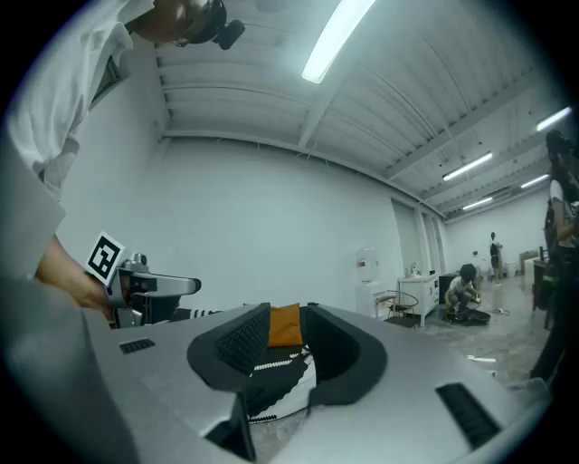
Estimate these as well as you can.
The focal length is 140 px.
Please tell me the depth of the surface at 261,158 as seen from the camera. (Unit: centimeters)

175

How far do you reckon the surface at 272,146 is from the surface at 261,133, in centimeters?

30

Depth check: is the surface at 276,133 in front of the surface at 395,257 from the camera's point of view?

yes

What's the distance to the surface at 261,133 from the camera position, in centimeters?

161

